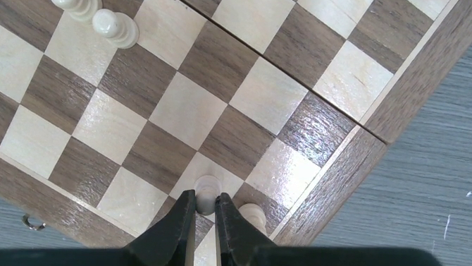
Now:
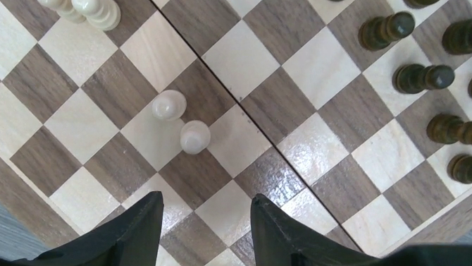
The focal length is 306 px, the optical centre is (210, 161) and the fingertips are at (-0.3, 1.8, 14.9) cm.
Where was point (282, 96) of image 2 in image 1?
out of view
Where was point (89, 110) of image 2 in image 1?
[6, 40]
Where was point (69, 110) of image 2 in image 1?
out of view
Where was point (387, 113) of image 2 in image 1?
out of view
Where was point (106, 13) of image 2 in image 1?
out of view
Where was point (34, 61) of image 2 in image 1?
out of view
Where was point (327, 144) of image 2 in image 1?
out of view
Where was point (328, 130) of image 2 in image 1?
out of view
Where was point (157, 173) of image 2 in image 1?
[97, 89]
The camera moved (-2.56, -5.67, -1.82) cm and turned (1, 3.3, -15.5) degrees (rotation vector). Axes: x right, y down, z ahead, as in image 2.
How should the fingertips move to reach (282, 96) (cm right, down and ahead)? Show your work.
Match in image 1: out of view, so can't triangulate
Depth by eye ≈ 16.1 cm
Right of the camera = (x − centre x) × depth ÷ focal length = (282 − 210) × 16.1 ÷ 306 = 3.8 cm
Down from the camera = (y − centre y) × depth ÷ focal length = (96 − 161) × 16.1 ÷ 306 = -3.4 cm
Offset = (right, down, depth) − fingertips = (3.8, -3.4, 16.1) − (-0.3, 1.8, 14.9) = (4.1, -5.2, 1.2) cm
If I closed now, would that point be between the fingertips? no
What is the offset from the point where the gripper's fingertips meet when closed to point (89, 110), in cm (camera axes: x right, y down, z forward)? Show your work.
Match in image 1: (6, 40)
Lens distortion: small
With the camera's turn undone = (6, 40) rotated by (-1, -3.3, 15.5) degrees = (23, -12)
Parallax in y = -12 − 110 = -122 px
Pixels from centre = -12 − 161 = -173 px
Depth = (focal length × move down − pixels from centre × move ahead) ÷ parallax = (306 × (-5.67) − (-173) × (-1.82)) ÷ (-122) = (-1735.02 − 314.86) ÷ (-122) = -2049.88 ÷ (-122) = 16.8 cm
Right of the camera = (x − centre x) × depth ÷ focal length = (89 − 210) × 16.8 ÷ 306 = -6.6 cm
Down from the camera = (y − centre y) × depth ÷ focal length = (110 − 161) × 16.8 ÷ 306 = -2.8 cm
Offset = (right, down, depth) − fingertips = (-6.6, -2.8, 16.8) − (-0.3, 1.8, 14.9) = (-6.3, -4.6, 1.9) cm
If I closed now, would that point be between the fingertips? no
